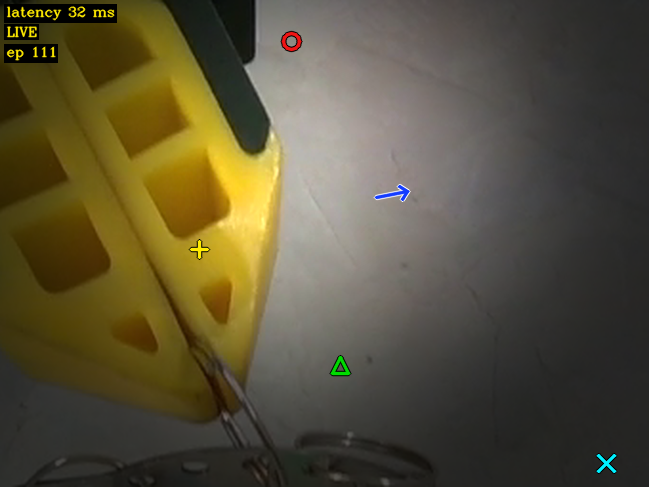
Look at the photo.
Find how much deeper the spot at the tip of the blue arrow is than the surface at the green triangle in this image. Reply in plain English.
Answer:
Roughly 8.4 cm farther from the camera.
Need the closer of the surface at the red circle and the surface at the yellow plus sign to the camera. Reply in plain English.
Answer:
Pretty sure it's the surface at the yellow plus sign.
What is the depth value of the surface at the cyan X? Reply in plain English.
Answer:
Close to 29.0 cm.
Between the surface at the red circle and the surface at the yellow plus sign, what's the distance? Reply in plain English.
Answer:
About 45.8 cm, straight-line.
